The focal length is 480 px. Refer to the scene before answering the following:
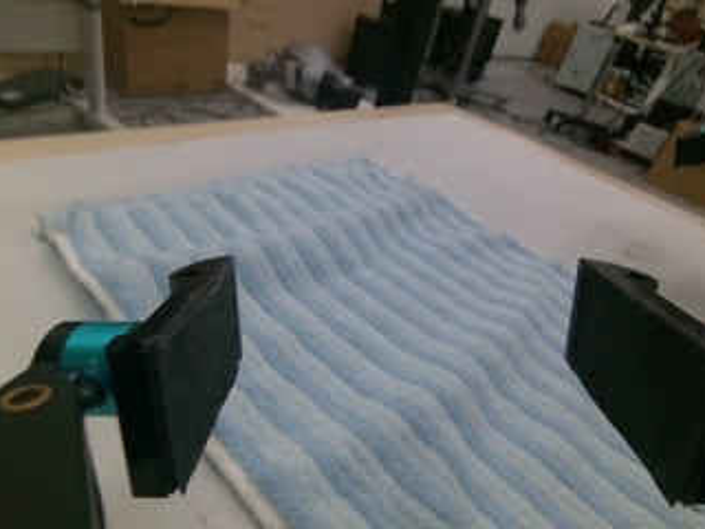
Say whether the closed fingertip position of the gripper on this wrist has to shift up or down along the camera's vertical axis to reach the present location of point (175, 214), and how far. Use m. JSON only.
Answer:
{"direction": "up", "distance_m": 0.036}

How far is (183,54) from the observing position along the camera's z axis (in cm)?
210.9

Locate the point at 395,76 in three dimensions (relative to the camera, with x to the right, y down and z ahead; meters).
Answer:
(0.128, -0.560, 1.413)

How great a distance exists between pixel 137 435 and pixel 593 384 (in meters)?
0.082

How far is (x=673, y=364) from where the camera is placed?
7.1 cm

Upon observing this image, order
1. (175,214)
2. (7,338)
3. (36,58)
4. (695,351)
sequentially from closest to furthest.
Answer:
(695,351), (7,338), (175,214), (36,58)

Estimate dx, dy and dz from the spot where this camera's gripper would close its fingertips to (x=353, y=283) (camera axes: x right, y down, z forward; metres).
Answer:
(-0.011, 0.004, 0.152)

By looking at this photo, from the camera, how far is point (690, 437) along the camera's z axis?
6.7 cm

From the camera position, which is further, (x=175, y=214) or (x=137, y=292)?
(x=175, y=214)

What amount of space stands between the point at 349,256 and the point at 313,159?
0.146m

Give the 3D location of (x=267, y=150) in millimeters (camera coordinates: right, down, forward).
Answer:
(-70, -94, 394)

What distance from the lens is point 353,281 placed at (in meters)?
0.267

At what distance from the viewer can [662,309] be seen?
0.246ft

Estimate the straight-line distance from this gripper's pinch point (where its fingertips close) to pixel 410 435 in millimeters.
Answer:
95

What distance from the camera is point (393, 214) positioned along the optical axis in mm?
336

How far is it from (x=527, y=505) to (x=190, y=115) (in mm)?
2130

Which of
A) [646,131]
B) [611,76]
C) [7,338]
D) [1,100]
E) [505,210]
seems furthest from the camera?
[611,76]

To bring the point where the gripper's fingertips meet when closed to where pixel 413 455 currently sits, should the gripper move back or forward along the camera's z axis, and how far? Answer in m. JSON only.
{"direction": "forward", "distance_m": 0.066}

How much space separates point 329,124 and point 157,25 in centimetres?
187.4

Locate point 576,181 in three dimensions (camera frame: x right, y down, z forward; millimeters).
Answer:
(243, -90, 515)

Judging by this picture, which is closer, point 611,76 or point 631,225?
point 631,225

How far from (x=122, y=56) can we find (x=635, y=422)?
2.311 metres

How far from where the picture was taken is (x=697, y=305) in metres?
0.336

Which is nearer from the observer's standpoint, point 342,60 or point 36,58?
point 36,58

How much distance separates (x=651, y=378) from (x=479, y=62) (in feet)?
13.329

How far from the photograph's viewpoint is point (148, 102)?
2052 millimetres

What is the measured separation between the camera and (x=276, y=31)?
2650mm
